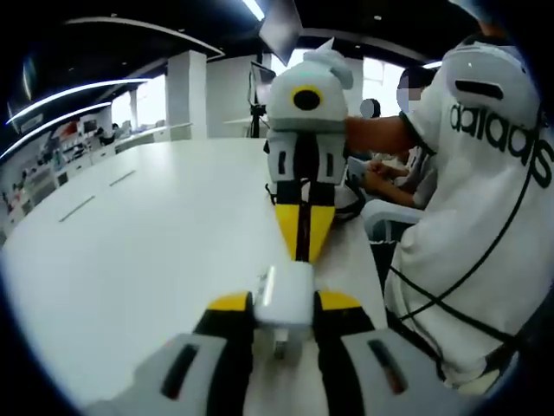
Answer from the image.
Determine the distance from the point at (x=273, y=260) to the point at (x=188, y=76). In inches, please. Straight line: 181.9 in.
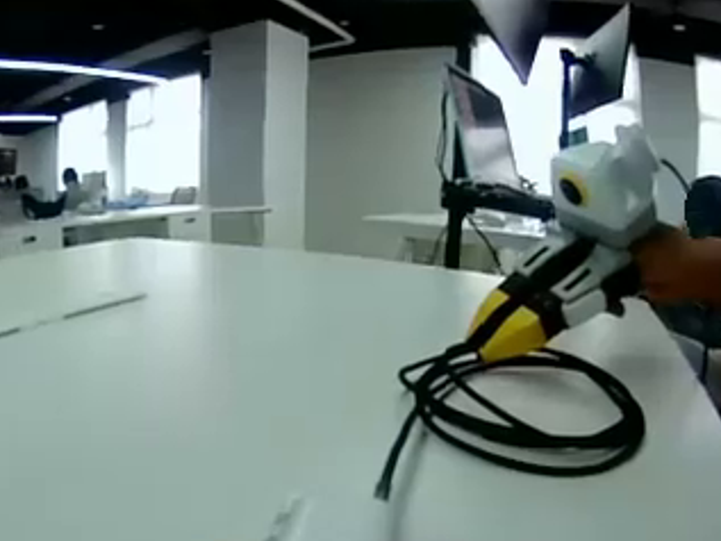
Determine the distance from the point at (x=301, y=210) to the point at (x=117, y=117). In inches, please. Straight line: 131.4 in.
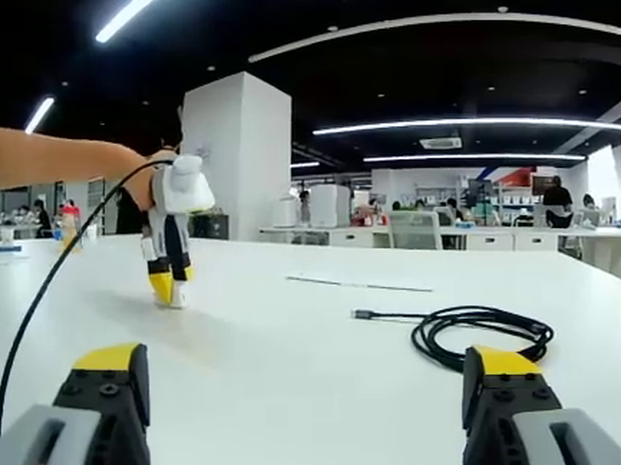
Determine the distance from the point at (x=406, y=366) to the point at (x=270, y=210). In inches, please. Straight line: 135.3 in.
